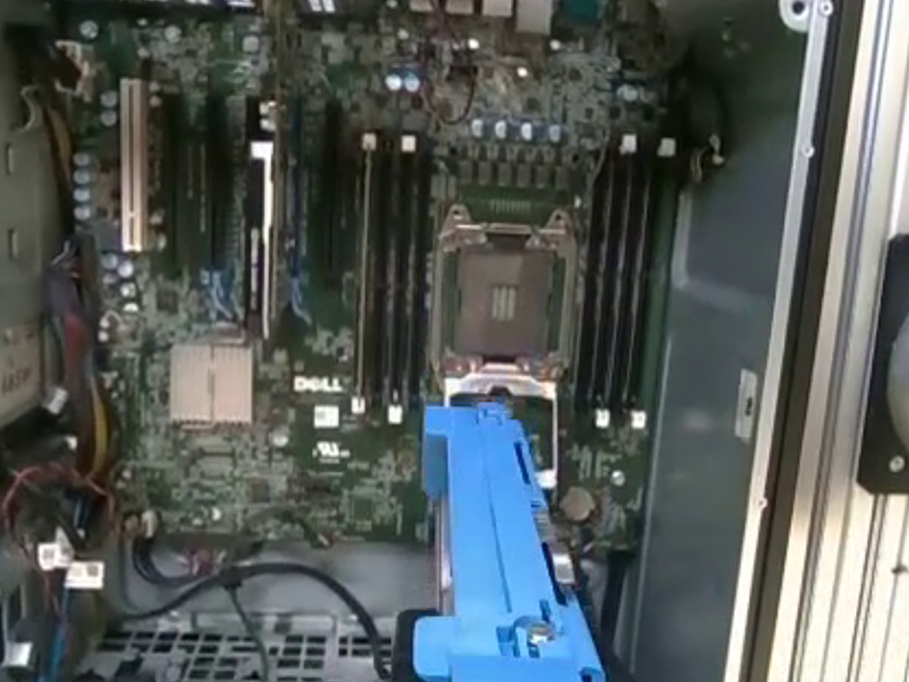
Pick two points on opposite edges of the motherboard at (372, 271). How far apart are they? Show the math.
Physical span ≈ 31.1 cm
Opposite edges: (95, 278), (666, 265)
Span in pixels = √((666 - 95)² + (278 - 265)²) = 571 px
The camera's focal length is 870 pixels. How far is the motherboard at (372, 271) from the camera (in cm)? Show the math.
Depth = focal length · physical span / span in pixels = 870 · 31.1 / 571 = 47.4 cm
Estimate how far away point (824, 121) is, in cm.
32.9
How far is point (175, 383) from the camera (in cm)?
47.8
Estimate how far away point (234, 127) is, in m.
0.46
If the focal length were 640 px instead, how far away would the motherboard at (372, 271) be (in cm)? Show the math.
Depth = focal length · physical span / span in pixels = 640 · 31.1 / 571 = 34.9 cm
